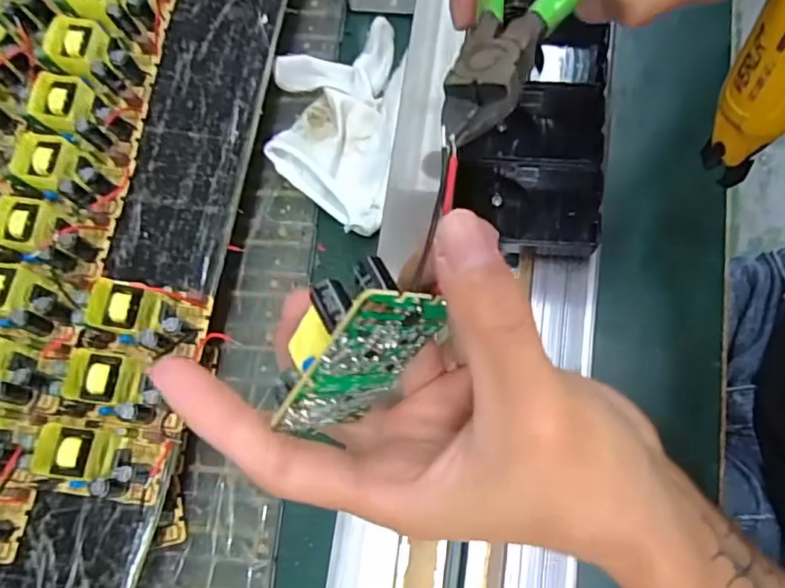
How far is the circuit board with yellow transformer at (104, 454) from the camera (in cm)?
26.6
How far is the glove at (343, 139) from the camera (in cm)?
33.5
